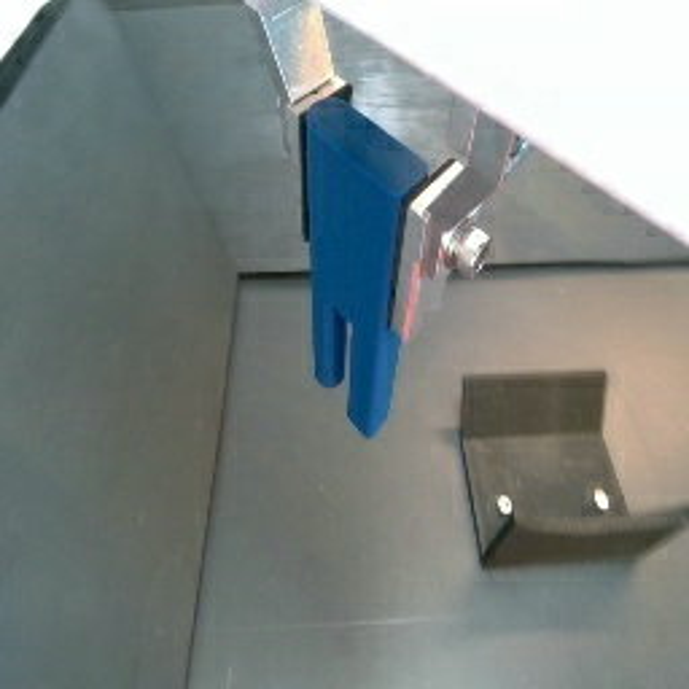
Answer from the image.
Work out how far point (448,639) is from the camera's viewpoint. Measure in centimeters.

approx. 29.0 centimeters

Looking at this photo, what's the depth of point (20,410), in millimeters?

approx. 248 millimeters

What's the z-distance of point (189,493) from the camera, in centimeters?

approx. 31.7 centimeters

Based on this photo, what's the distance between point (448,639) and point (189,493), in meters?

approx. 0.202 meters

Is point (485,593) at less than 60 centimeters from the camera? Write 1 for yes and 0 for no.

1

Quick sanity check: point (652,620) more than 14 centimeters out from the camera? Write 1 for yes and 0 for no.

1

